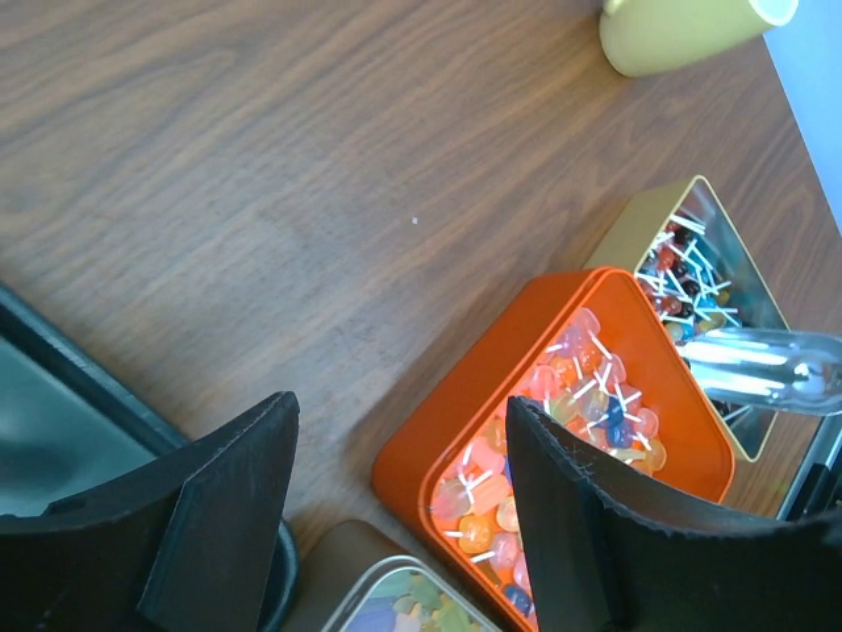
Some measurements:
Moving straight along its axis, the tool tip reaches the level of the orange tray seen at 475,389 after 0.07 m.
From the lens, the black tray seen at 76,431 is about 0.21 m away.
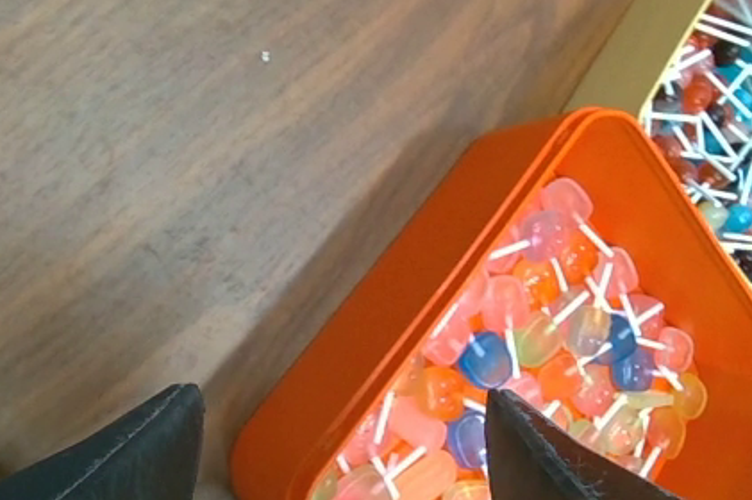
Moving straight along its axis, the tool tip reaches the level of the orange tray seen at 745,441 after 0.08 m.
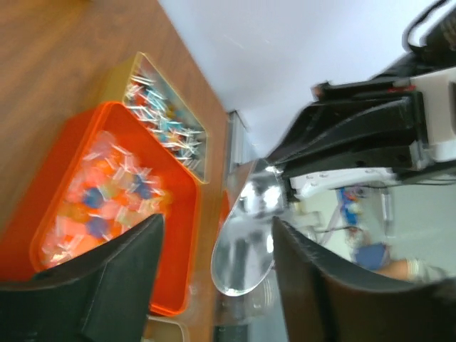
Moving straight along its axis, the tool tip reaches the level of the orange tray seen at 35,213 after 0.04 m.
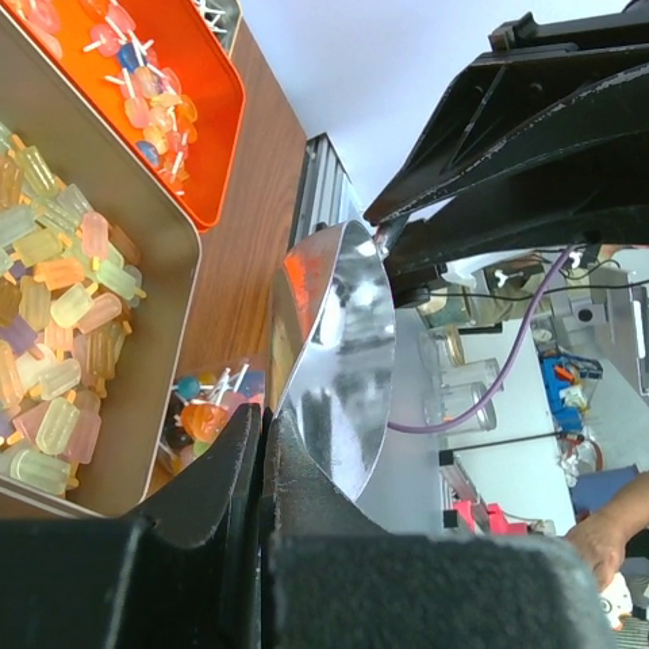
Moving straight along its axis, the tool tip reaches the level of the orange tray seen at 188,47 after 0.37 m.
